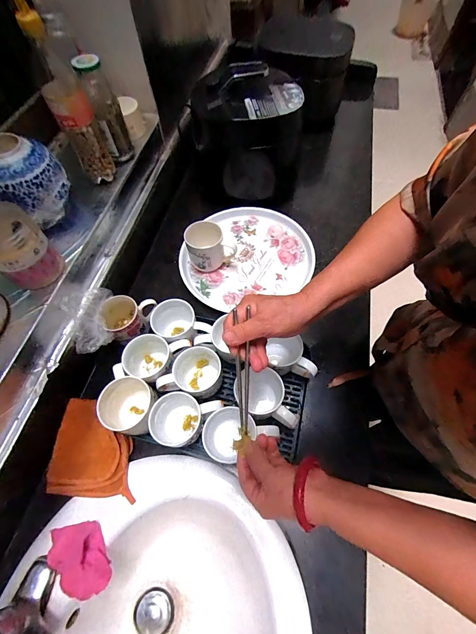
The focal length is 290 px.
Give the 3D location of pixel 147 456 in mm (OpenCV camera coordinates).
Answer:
(-157, 242, 497)

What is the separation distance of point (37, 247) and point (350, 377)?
0.56 meters

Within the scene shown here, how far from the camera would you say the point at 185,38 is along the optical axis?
3.126 feet

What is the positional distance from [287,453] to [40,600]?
397 millimetres

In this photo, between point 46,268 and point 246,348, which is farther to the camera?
point 46,268

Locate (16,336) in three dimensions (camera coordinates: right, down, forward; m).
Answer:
(-0.339, 0.030, 0.439)

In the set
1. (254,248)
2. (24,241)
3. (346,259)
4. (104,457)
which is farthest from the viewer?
(254,248)

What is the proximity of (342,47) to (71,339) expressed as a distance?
3.236 feet

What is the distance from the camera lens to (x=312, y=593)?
409 mm

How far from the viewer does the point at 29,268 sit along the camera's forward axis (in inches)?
17.00

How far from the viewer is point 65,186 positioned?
1.676ft

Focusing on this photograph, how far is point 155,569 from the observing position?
0.52 m

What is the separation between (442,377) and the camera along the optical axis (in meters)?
0.27

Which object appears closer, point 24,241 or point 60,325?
point 24,241

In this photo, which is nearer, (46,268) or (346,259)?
(346,259)

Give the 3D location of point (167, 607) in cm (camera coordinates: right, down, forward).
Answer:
(-12.2, 50.4, 49.8)

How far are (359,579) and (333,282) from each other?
1.427ft

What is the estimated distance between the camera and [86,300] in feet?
1.70

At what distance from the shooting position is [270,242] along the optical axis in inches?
27.93

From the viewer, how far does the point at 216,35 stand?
1.10 meters

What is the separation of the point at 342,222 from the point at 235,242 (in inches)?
11.35

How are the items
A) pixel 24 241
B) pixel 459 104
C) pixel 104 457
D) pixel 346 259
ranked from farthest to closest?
pixel 459 104, pixel 104 457, pixel 24 241, pixel 346 259

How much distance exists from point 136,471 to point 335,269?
0.45 m
